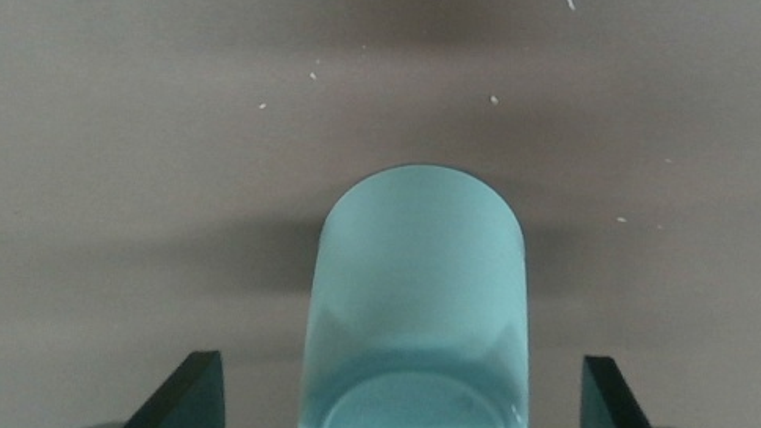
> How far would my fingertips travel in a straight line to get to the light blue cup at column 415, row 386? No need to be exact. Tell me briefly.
3 centimeters.
